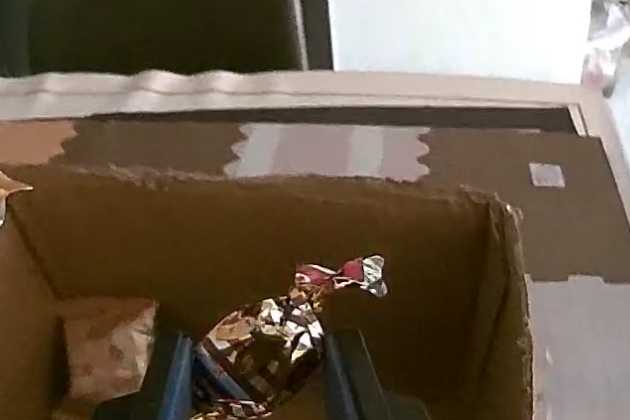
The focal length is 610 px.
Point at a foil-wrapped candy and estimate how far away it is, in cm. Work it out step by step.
Pixel: (275, 344)
Edges: (238, 309), (303, 384)
Span in pixels = sqrt((303 - 238)^2 + (384 - 309)^2) = 99 px
Physical span: about 2.0 cm
Distance from the camera = focal length * physical span / span in pixels = 610 * 2.0 / 99 = 12.3 cm
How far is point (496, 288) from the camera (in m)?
0.209
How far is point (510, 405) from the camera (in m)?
0.168
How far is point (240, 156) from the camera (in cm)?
50.5
